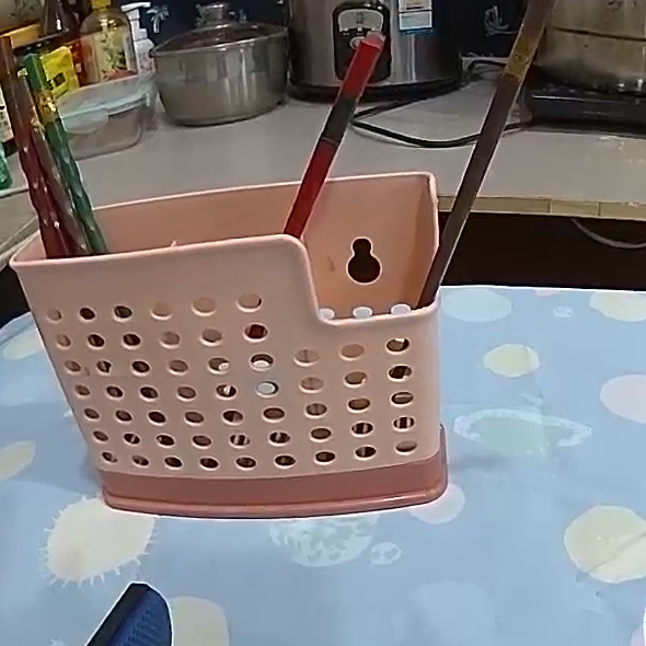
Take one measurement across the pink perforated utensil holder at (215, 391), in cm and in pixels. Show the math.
Actual size: about 15.9 cm
Edges: (220, 189), (249, 515)
Size in the image = sqrt((249 - 220)^2 + (515 - 189)^2) = 327 px
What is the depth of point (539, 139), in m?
0.688
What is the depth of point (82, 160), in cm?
73.1
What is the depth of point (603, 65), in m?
0.675
